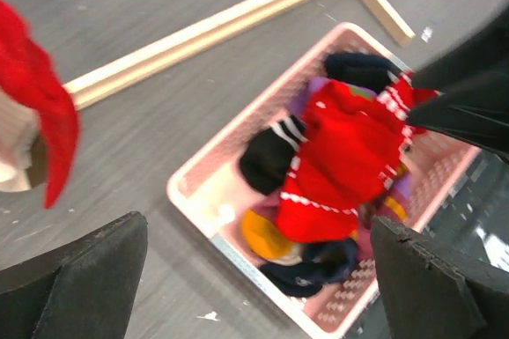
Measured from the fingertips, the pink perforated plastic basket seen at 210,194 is 29.1 centimeters away.
